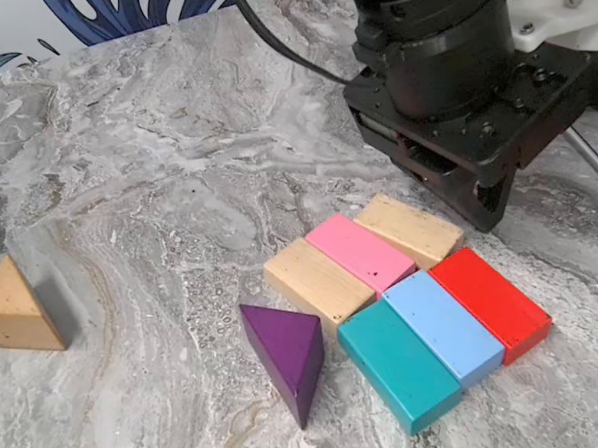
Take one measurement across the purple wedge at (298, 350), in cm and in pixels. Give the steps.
Actual size ~ 2.9 cm
Edges: (265, 369), (322, 338)
Apparent size = sqrt((322 - 265)**2 + (369 - 338)**2) = 65 px
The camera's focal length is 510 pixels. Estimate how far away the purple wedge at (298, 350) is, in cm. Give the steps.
Distance = focal length * actual size / apparent size = 510 * 2.9 / 65 = 22.8 cm
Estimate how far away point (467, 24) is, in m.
0.214
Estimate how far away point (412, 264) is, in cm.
27.9
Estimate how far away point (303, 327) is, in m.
0.240
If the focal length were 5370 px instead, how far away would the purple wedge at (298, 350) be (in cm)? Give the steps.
Distance = focal length * actual size / apparent size = 5370 * 2.9 / 65 = 239.6 cm
